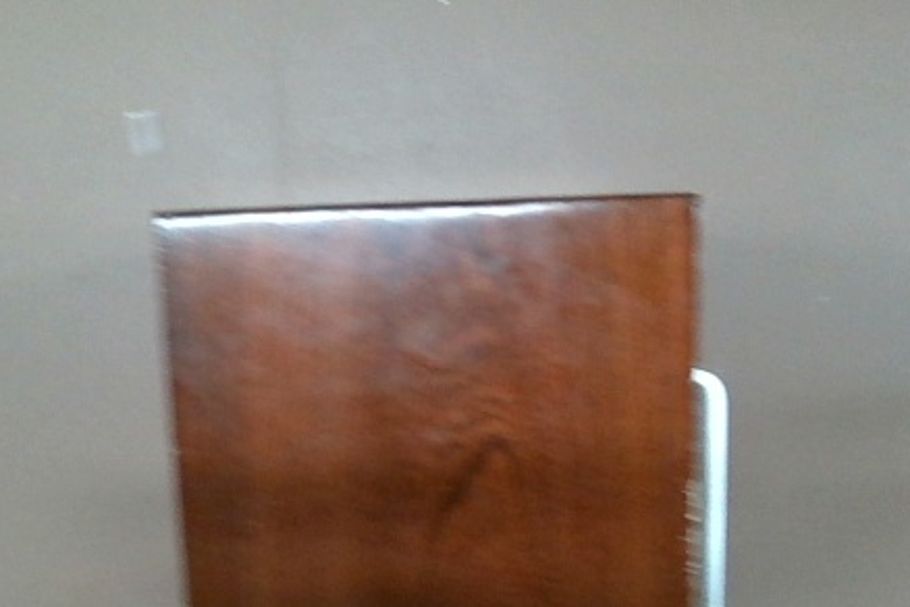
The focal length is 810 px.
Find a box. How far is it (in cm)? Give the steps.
Position in the image: (435, 529)
Edges: (183, 546), (689, 517)
Apparent size = sqrt((689 - 183)^2 + (546 - 517)^2) = 507 px
Physical size: about 25.1 cm
Depth = focal length * physical size / apparent size = 810 * 25.1 / 507 = 40.1 cm
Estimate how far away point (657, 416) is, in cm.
39.4
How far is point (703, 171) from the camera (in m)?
0.58
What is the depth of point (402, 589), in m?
0.40
